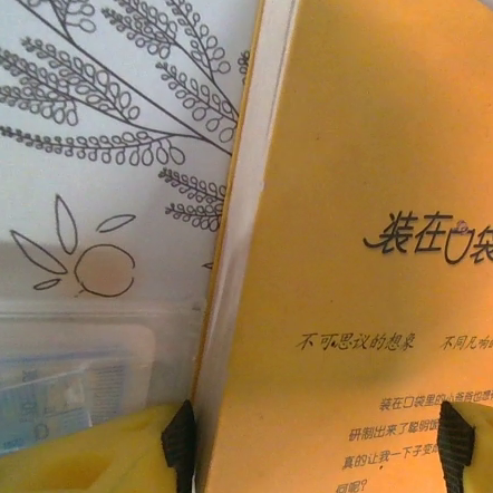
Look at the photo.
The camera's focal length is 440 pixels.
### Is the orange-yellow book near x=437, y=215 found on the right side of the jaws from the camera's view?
yes

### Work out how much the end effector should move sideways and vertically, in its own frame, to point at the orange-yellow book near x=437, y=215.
right: 1.0 inches, up: 1.5 inches

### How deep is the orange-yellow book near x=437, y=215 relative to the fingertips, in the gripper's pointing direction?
0.9 inches

